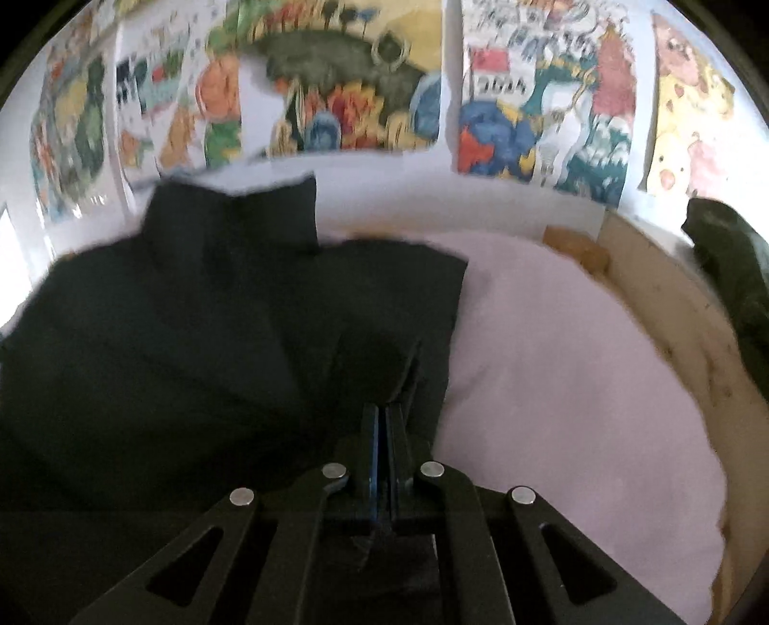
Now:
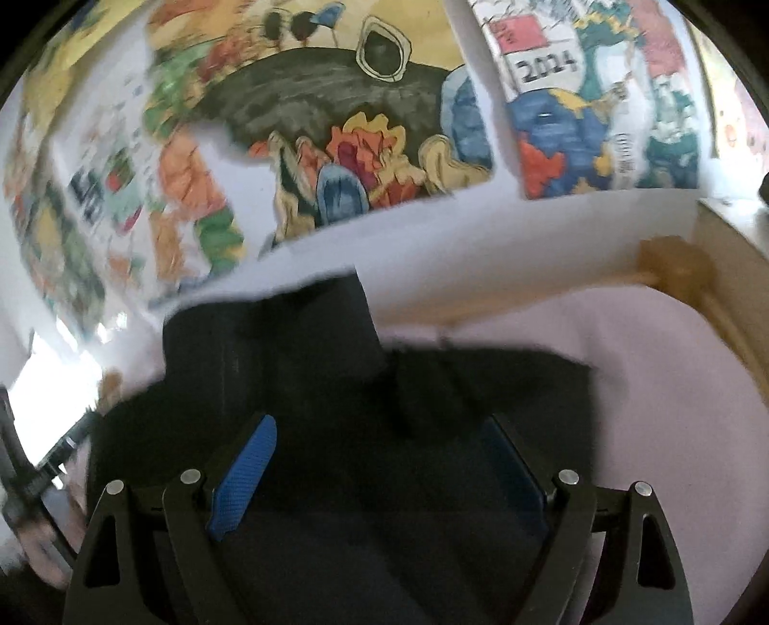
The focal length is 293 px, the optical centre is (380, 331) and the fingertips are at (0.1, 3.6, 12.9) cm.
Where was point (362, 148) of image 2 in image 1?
[351, 106]
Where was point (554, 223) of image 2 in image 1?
[475, 194]
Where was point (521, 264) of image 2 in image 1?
[441, 219]
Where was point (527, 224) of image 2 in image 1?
[453, 189]
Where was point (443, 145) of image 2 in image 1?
[406, 119]
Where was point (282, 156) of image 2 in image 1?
[295, 96]
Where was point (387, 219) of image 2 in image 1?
[349, 158]
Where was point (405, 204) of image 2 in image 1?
[366, 151]
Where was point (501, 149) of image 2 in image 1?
[446, 132]
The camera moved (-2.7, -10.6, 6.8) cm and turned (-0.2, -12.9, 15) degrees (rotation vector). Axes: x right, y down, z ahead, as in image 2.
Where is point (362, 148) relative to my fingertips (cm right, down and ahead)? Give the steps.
Same point in image 1: (351, 106)
Lens distortion: too large to triangulate
Estimated depth ≈ 21.8 cm
Right of the camera ≈ -1.6 cm
Down from the camera ≈ -15.9 cm
Offset = (right, down, depth) - fingertips = (-1.6, -15.9, 21.8) - (0.1, 3.6, 12.9) = (-1.7, -19.5, 8.9) cm
Would the fingertips close on that exact spot? no
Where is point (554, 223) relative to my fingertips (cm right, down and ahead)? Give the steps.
Same point in image 1: (475, 194)
Lens distortion: too large to triangulate
Estimated depth ≈ 23.4 cm
Right of the camera ≈ 16.8 cm
Down from the camera ≈ -10.5 cm
Offset = (right, down, depth) - fingertips = (16.8, -10.5, 23.4) - (0.1, 3.6, 12.9) = (16.7, -14.1, 10.5) cm
Would the fingertips close on that exact spot? no
